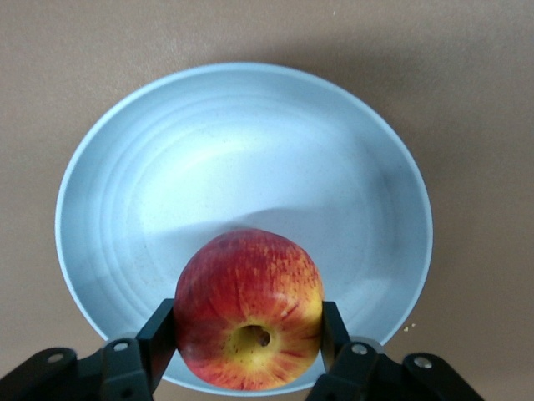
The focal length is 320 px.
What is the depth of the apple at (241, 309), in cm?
13.8
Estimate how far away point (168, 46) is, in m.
0.161
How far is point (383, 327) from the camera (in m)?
0.193
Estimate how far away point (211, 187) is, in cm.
18.1
